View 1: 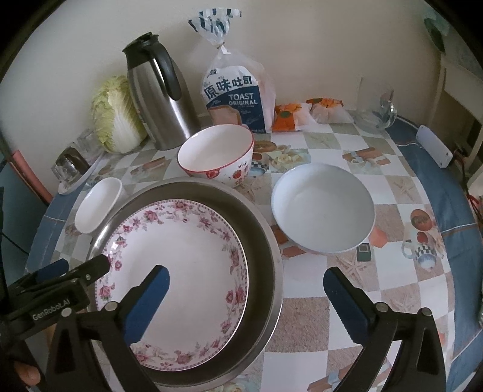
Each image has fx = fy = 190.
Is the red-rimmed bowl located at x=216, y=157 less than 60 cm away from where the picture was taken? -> yes
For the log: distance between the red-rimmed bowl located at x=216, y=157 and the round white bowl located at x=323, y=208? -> 19.5 cm
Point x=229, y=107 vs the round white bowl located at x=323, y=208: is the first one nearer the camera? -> no
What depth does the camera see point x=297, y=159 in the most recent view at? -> 29.5 cm
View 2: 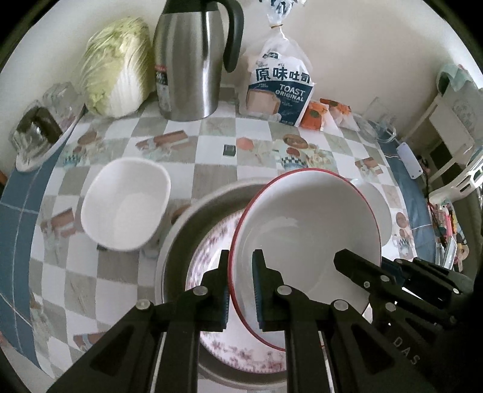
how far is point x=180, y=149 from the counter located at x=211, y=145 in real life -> 5.2 cm
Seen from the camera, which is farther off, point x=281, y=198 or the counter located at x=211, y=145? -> the counter located at x=211, y=145
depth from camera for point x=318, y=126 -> 34.8 cm
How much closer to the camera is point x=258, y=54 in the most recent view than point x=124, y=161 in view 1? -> 16.3 cm
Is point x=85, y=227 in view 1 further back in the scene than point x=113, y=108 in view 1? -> no
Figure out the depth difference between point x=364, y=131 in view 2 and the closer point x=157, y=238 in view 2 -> 17.2 cm
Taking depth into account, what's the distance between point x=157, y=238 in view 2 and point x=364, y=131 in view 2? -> 54.4 cm
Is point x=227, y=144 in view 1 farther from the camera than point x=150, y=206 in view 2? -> yes
